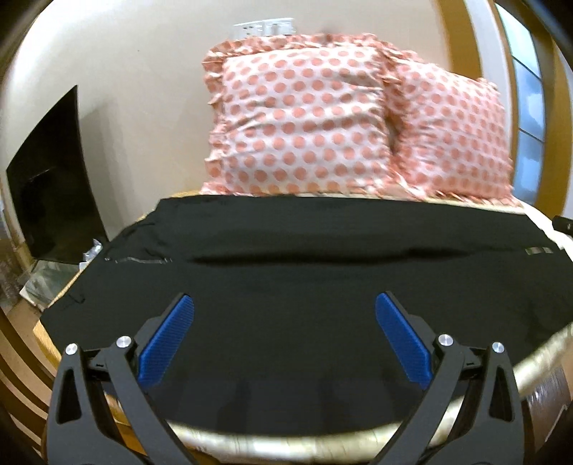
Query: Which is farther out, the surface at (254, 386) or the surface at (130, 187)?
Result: the surface at (130, 187)
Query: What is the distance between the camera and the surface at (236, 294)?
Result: 225 mm
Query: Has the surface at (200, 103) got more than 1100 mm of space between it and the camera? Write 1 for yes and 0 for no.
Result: 0
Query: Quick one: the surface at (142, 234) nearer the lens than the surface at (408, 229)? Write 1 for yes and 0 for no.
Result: 0
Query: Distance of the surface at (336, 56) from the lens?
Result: 411 mm
